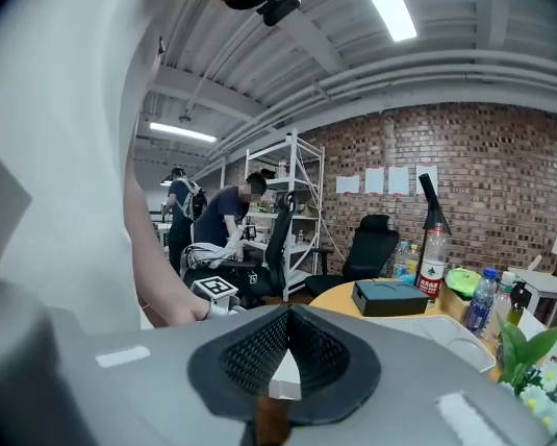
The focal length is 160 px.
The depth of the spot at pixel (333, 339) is 61 mm.
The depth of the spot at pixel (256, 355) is 67 mm.
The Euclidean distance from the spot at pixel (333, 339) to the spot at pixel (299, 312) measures 31 mm.
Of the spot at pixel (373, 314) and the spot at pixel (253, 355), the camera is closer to the spot at pixel (253, 355).
